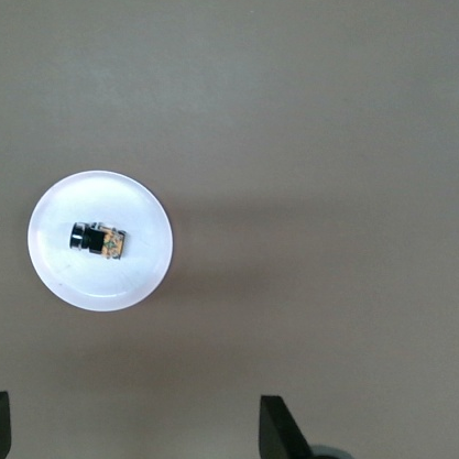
> State whether the plate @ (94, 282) appears left or right of the gripper.
Left.
> Tell me the distance from the viewpoint to the plate. Roughly is fine.
0.57 meters.
